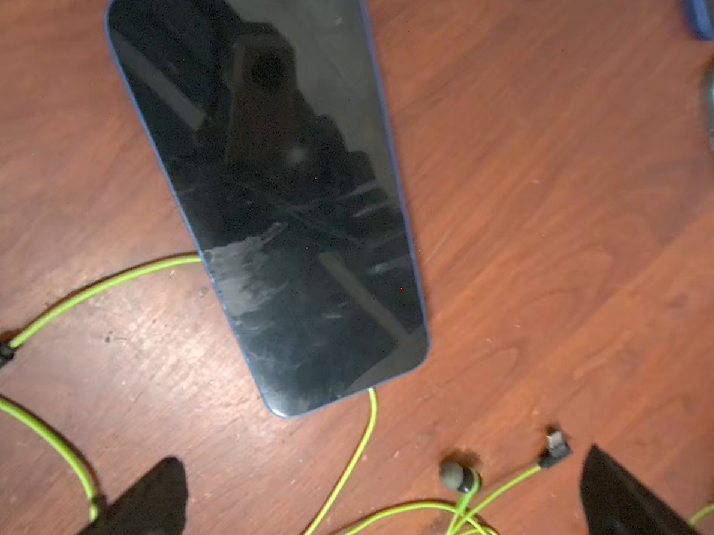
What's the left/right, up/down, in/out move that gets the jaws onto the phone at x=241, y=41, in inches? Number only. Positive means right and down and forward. -1.8, -3.3, 3.1
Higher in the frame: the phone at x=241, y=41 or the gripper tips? the phone at x=241, y=41
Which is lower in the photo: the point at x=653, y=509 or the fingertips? the point at x=653, y=509
